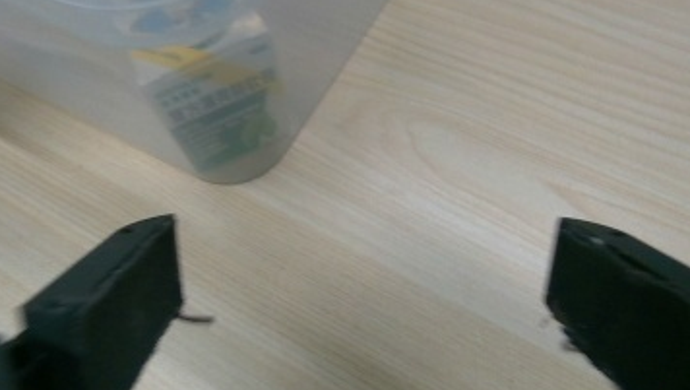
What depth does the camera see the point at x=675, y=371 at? Estimated at 0.063 metres.
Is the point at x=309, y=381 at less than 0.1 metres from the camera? No.
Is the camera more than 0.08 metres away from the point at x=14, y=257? Yes.
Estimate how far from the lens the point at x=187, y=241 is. Roughly 0.178 metres.
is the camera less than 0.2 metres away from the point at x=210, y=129 Yes.
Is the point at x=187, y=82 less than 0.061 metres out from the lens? No.
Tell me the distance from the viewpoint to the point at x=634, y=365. Around 0.071 metres.
